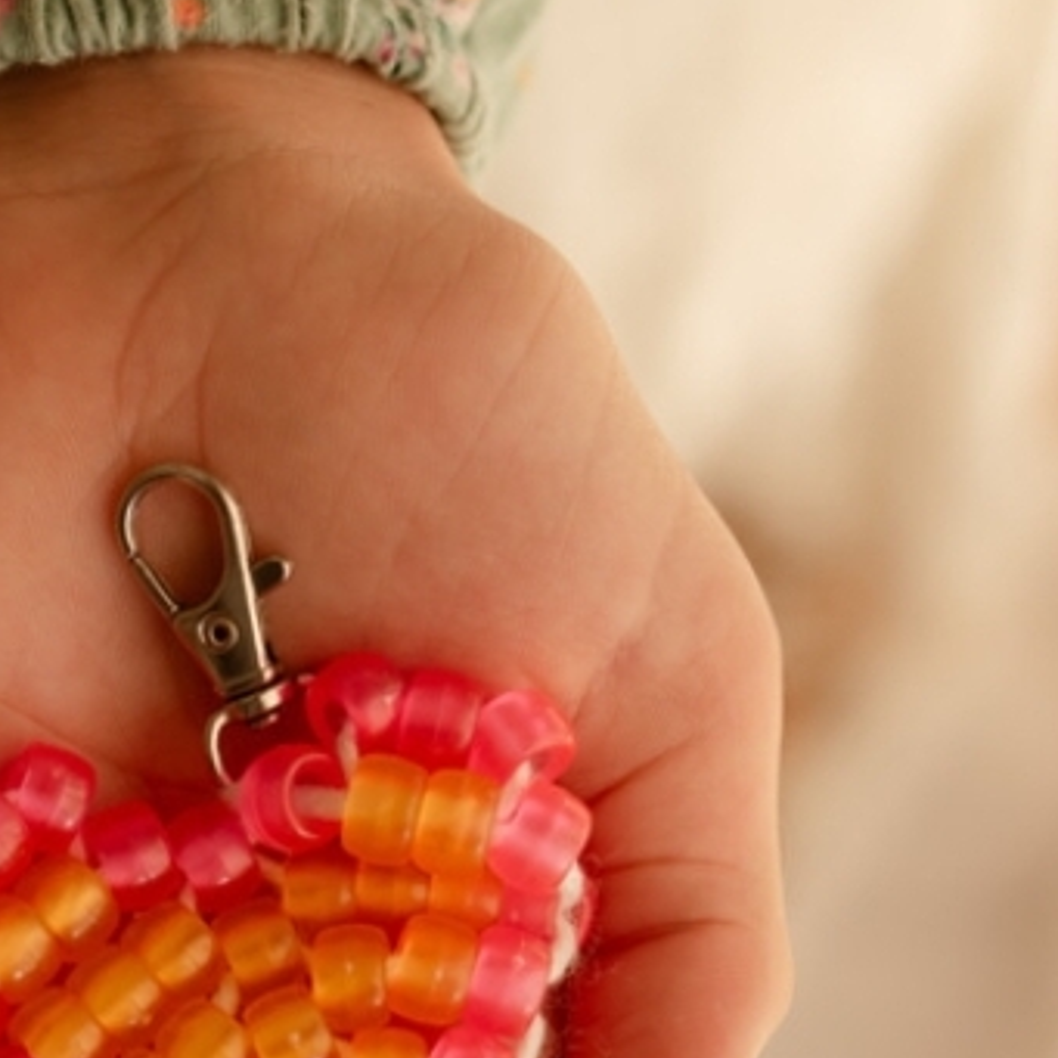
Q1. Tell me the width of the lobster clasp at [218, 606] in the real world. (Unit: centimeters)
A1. Around 1.2 centimetres

